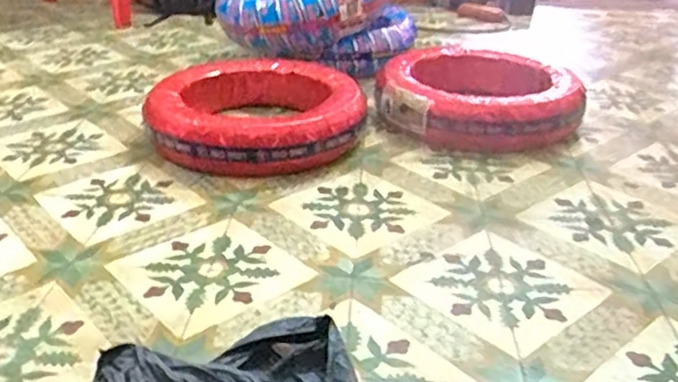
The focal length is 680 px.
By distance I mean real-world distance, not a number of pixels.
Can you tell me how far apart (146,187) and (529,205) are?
653 millimetres

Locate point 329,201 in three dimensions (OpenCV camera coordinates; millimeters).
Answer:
(-17, 18, 1141)

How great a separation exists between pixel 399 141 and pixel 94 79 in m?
0.839

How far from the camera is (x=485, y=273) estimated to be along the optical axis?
3.147 feet

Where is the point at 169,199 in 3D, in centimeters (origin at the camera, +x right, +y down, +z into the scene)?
(-28.8, 1.4, 114.8)

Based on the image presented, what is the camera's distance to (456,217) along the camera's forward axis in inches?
43.66

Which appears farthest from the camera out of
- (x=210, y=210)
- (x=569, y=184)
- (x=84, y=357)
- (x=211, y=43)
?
(x=211, y=43)

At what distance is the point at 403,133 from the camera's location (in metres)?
1.360

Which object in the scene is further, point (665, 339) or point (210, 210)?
point (210, 210)

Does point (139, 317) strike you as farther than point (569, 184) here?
No

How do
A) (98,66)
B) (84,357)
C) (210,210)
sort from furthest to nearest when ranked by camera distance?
(98,66) > (210,210) > (84,357)

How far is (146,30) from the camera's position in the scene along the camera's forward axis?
2.179 m

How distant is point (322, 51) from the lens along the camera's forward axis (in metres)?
1.584

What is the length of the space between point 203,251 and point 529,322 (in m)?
0.467

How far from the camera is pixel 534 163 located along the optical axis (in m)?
1.267

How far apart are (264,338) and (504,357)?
283 millimetres

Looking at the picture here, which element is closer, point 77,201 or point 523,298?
point 523,298

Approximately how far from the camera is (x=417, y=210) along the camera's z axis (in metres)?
1.119

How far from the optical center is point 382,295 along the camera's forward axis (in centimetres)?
91.1

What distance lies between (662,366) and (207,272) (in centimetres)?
58.4

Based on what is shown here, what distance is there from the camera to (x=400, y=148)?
1351mm

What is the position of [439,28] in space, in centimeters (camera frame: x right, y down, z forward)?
(33.0, -53.7, 227.8)

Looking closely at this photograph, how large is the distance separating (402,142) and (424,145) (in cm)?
4.8
